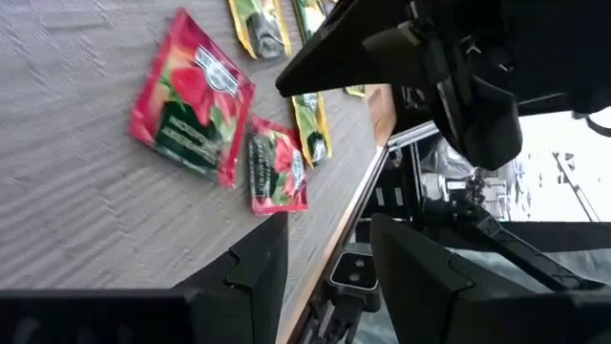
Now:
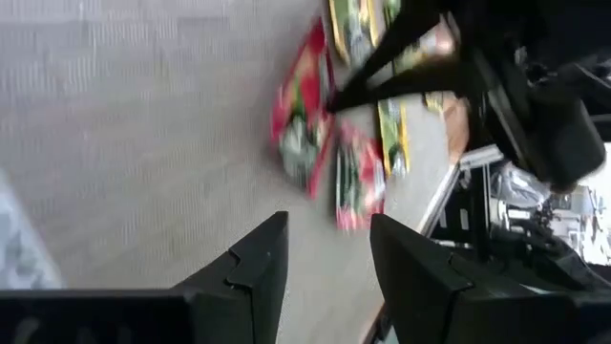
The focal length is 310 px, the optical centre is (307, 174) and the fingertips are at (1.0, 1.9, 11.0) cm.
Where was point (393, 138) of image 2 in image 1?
[311, 126]
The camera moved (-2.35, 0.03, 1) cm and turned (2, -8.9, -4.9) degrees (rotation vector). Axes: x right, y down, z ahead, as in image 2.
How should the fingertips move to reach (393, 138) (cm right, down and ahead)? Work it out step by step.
In image 1: (311, 126)
Lens distortion: small
With the camera's turn undone = (311, 126) rotated by (-2, 8.9, 4.9) degrees = (363, 139)
Shift in x = 363 − 393 = -30 px
Pixels from centre = 363 − 307 = 56 px
Depth = (focal length × move right − pixels from centre × move ahead) / shift = (310 × (-2.35) − 56 × 1) / (-30) = (-728.5 − 56) / (-30) = -784.5 / (-30) = 26.1 cm
Right of the camera = (x − centre x) × depth / focal length = (393 − 307) × 26.1 / 310 = 7.2 cm
Down from the camera = (y − centre y) × depth / focal length = (138 − 174) × 26.1 / 310 = -3.0 cm
Offset = (right, down, depth) − fingertips = (7.2, -3.0, 26.1) − (1.0, 1.9, 11.0) = (6.2, -4.9, 15.1) cm
Would the fingertips close on that exact spot? no
